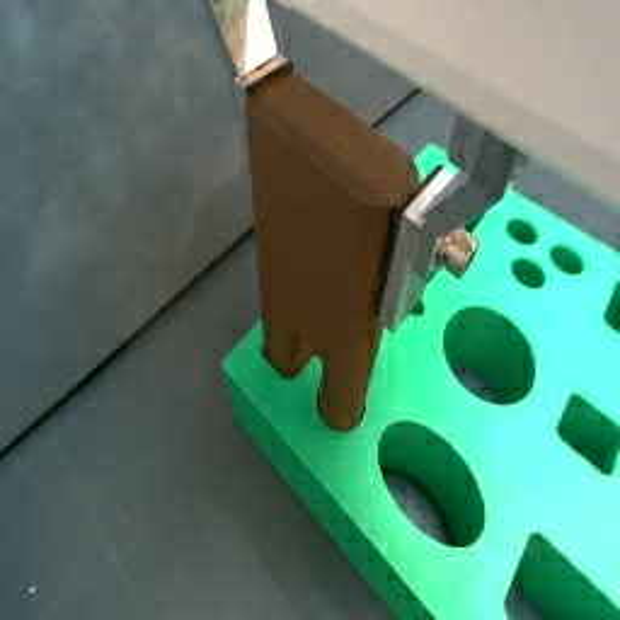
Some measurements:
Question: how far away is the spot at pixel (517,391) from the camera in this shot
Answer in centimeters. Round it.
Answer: 23 centimeters

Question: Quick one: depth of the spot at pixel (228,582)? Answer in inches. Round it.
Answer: 8 inches

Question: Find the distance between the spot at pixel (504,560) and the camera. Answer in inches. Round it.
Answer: 7 inches

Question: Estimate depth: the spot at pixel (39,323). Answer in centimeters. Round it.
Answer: 25 centimeters

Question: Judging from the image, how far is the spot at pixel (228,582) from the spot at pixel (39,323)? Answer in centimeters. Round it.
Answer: 18 centimeters

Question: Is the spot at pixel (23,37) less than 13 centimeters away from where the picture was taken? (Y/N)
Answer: N

